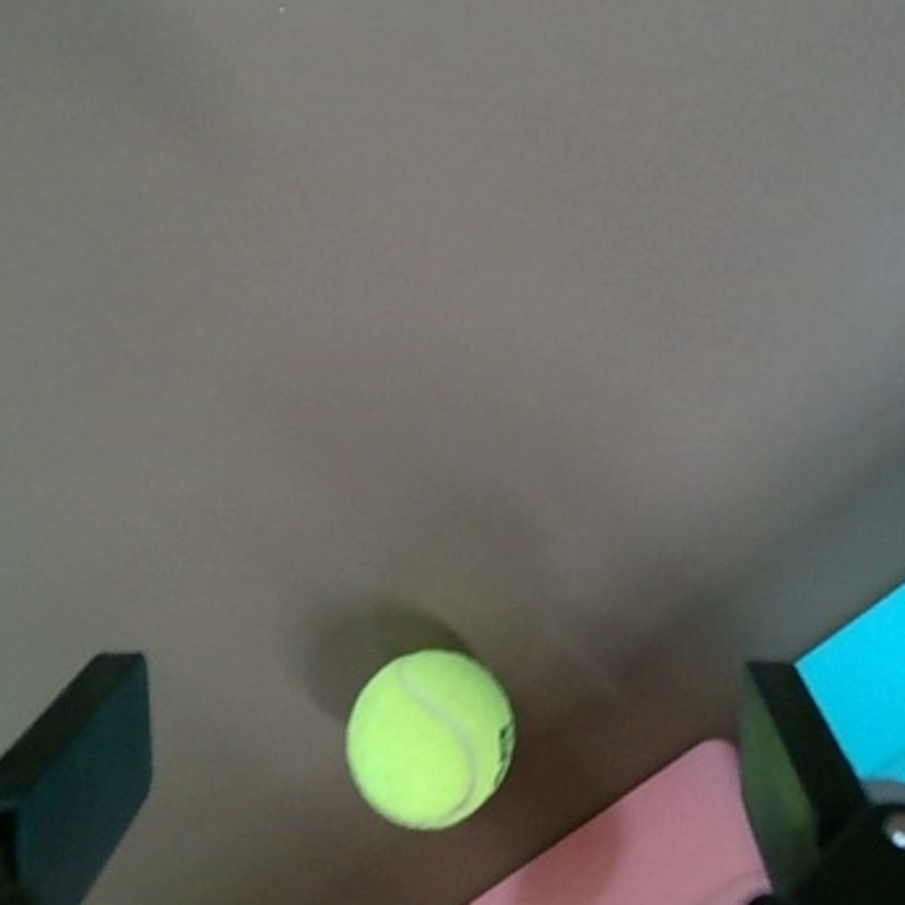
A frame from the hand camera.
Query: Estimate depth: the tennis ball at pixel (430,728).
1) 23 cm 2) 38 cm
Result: 2) 38 cm
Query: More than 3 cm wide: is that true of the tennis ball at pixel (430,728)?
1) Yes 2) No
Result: 1) Yes
